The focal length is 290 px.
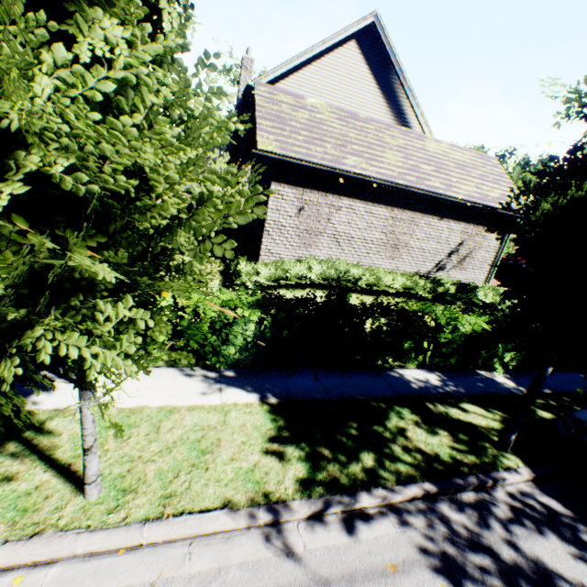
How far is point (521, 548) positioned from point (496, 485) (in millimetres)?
1029

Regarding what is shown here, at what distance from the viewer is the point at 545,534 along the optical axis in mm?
4391

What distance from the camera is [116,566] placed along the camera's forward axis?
3.10 meters

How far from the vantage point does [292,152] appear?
8711 mm

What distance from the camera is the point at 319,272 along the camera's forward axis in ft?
31.2

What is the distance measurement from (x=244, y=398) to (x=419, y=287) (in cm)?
790

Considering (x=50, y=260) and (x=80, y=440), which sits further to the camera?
(x=80, y=440)

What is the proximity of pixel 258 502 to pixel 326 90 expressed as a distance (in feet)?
57.6

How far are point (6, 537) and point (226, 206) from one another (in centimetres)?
417

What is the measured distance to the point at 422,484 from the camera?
4.65 meters

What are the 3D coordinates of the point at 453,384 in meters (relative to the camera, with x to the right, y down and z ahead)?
(4.23, 2.41, 7.77)

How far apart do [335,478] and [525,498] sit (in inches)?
132

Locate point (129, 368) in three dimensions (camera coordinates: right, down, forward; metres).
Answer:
(-1.10, 0.50, 1.98)

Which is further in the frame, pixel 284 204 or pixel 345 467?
pixel 284 204

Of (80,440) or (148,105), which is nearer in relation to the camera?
(148,105)

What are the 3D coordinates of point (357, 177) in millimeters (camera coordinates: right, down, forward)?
(1994, -3629, 9180)

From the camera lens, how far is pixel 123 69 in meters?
1.85

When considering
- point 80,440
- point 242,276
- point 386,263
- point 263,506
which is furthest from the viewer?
point 386,263

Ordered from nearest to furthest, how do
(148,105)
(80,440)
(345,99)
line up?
(148,105) < (80,440) < (345,99)

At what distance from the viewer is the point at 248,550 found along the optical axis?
11.4 ft

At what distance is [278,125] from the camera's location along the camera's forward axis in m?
9.21

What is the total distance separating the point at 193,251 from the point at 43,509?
3.76m

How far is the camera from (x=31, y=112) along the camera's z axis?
163 centimetres
